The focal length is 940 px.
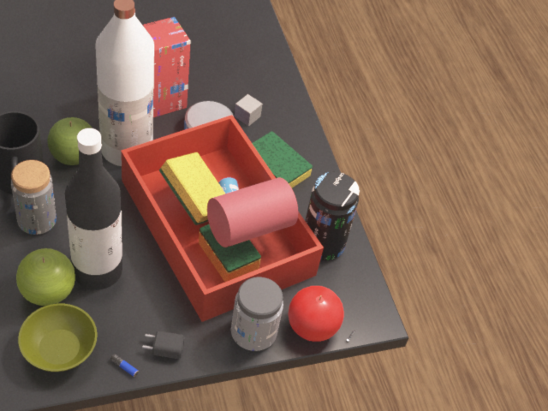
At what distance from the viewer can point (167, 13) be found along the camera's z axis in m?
1.820

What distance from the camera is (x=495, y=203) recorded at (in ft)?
8.746

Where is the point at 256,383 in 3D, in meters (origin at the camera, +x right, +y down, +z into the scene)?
(-0.042, 0.423, 2.230)

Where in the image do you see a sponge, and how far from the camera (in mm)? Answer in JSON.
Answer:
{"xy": [191, 184], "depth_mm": 1455}

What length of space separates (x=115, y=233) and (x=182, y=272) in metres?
0.132

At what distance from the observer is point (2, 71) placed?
1675 millimetres

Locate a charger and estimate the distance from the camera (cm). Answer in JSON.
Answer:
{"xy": [166, 344], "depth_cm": 134.1}

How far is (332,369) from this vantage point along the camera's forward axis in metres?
2.277

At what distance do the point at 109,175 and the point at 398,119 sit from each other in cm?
168.4

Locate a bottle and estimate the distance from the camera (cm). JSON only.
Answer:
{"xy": [94, 217], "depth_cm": 127.5}

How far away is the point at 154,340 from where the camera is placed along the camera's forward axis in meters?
1.345

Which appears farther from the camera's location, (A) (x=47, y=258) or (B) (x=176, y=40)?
(B) (x=176, y=40)

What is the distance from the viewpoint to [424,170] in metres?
2.713

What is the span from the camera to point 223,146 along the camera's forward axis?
1.610m

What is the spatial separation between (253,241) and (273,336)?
191 mm

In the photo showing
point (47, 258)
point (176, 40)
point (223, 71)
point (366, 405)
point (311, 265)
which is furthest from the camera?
point (366, 405)

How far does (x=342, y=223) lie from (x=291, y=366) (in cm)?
22.5

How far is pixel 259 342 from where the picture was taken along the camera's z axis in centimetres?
135.5

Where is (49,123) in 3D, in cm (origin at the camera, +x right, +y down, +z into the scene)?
(-38.8, -14.1, 161.0)

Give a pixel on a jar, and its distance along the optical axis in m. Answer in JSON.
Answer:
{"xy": [332, 211], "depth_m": 1.396}

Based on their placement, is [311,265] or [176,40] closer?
[311,265]
